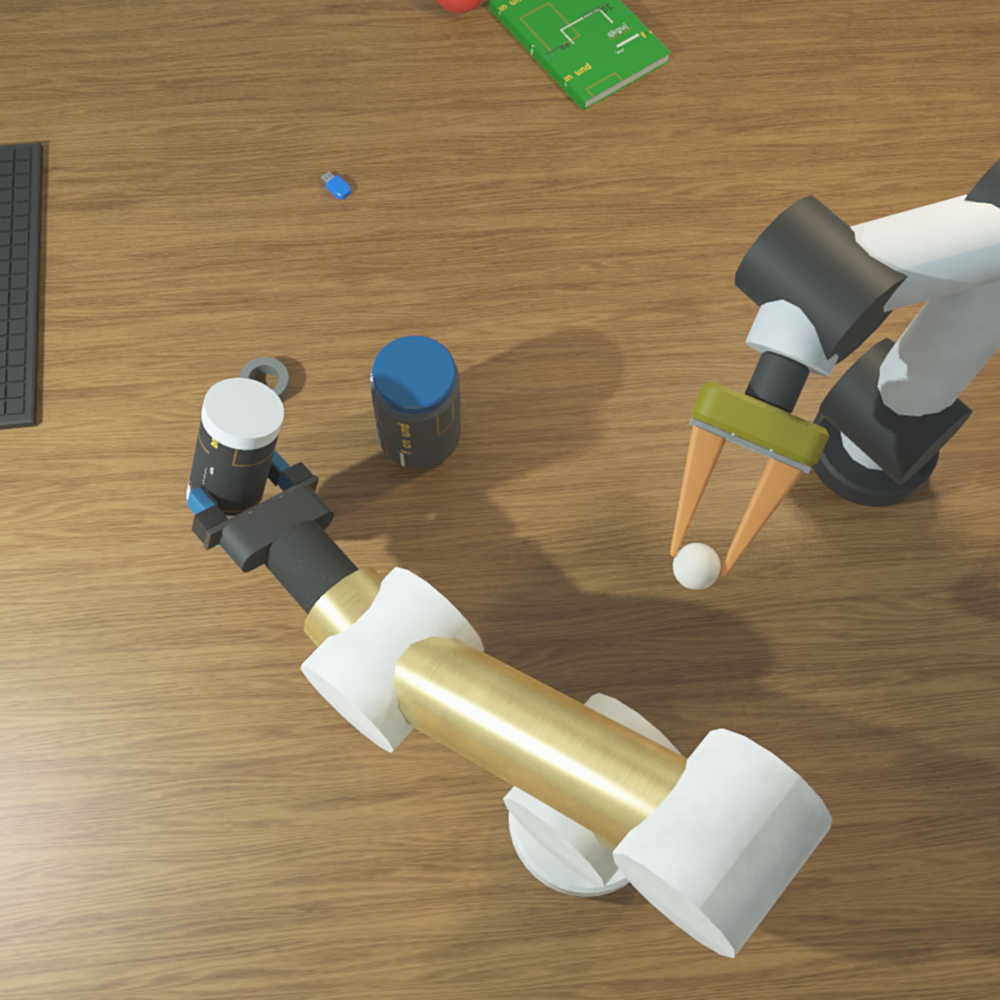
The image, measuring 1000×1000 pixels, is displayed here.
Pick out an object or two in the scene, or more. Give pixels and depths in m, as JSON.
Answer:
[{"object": "jar", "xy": [416, 401], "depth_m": 1.210}, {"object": "plug", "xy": [336, 185], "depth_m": 1.456}]

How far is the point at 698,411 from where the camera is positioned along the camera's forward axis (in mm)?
1075

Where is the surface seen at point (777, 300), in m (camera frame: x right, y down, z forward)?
(0.228, -0.164, 1.064)

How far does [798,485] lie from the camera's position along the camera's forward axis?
1.329 meters

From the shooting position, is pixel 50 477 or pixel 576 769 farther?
pixel 50 477

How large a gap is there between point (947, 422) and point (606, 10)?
69.1 centimetres

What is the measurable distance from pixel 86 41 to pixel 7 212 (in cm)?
26.5

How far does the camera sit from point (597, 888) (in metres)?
1.132

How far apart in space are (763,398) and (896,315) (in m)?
0.421

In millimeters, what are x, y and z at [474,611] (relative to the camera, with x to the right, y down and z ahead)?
(-25, 109, 1268)

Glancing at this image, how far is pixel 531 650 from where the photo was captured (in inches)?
49.33

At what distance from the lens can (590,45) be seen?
1.538 metres

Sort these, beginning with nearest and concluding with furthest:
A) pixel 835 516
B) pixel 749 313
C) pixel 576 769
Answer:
pixel 576 769, pixel 835 516, pixel 749 313

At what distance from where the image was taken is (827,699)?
1.239 m

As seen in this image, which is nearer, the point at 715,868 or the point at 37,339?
the point at 715,868

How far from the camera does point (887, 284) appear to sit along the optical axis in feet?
3.369

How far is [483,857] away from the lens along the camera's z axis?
1.174 m

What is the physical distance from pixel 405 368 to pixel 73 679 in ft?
1.423
